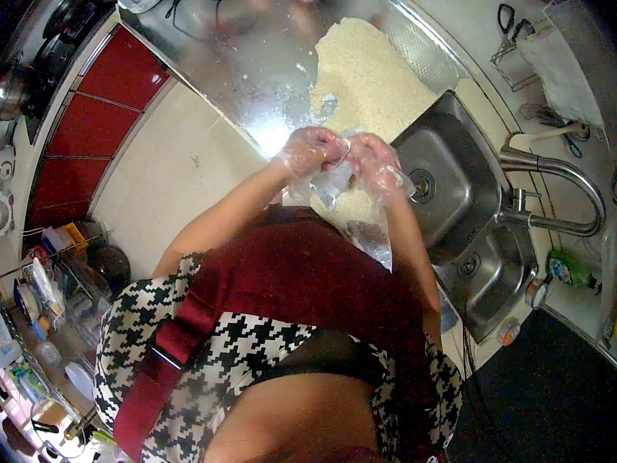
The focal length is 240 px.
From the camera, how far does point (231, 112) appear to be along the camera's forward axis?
1.564 ft

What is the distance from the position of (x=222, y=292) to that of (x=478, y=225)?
86.5 cm

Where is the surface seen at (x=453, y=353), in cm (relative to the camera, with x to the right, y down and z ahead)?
(47.9, 39.8, 59.7)

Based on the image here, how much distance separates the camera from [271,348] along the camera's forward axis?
17.3cm

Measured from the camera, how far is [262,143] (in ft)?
1.614

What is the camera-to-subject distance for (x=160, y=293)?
19.0 cm

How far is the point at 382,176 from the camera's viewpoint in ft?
1.034

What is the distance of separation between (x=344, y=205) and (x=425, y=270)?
0.235 m

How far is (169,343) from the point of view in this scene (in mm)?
143

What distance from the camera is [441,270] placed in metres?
0.584

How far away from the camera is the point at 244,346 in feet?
0.549

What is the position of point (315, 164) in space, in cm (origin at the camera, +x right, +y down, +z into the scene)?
(1.0, -9.4, 32.7)

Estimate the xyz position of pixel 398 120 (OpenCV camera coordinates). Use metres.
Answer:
(0.207, -0.250, 0.473)

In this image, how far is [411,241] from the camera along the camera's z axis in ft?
1.091
